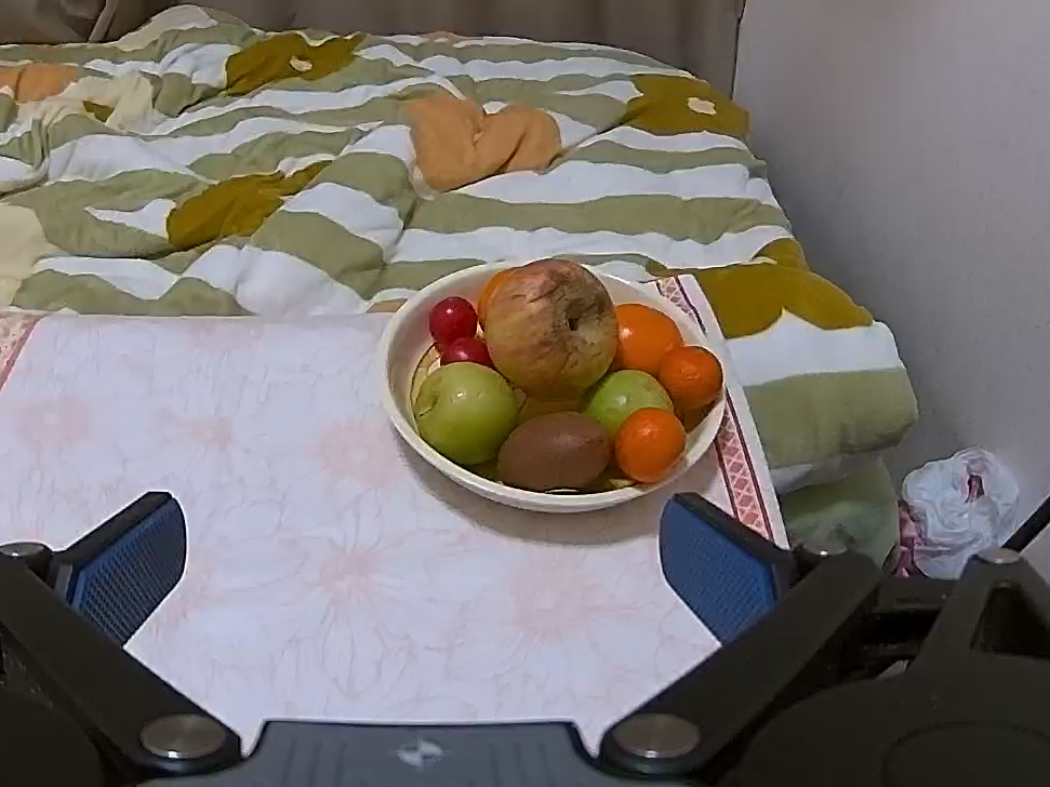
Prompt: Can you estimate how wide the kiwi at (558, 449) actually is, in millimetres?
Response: Roughly 37 mm.

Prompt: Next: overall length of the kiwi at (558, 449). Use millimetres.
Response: Somewhere around 56 mm.

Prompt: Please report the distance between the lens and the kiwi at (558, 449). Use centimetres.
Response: It's roughly 38.1 cm from the lens.

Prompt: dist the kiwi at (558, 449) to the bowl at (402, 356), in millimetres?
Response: Just about 130 mm.

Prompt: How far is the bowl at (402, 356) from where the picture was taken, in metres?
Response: About 0.478 m.

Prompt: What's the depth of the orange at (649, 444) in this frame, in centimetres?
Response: The camera is 37.7 cm from the orange at (649, 444).

